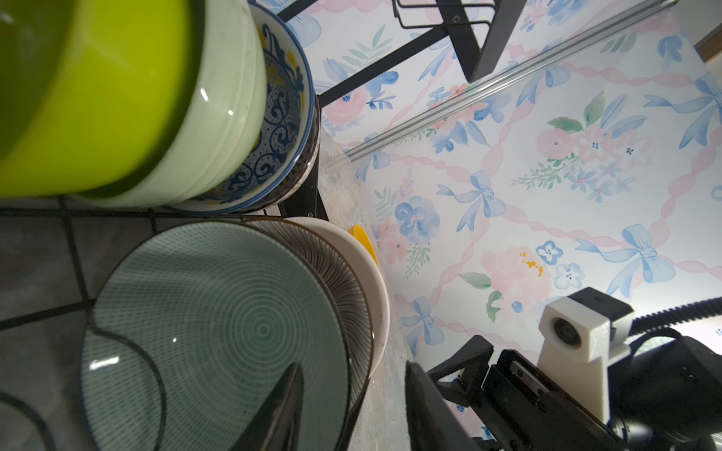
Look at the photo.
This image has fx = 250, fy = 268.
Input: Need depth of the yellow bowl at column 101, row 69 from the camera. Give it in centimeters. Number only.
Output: 5.8
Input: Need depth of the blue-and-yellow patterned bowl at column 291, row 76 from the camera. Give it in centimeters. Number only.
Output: 14.6
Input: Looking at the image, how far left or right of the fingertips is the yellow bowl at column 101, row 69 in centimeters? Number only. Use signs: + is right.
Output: -5.9
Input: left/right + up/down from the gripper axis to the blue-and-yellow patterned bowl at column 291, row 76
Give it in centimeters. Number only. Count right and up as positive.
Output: [-3.7, 9.6]
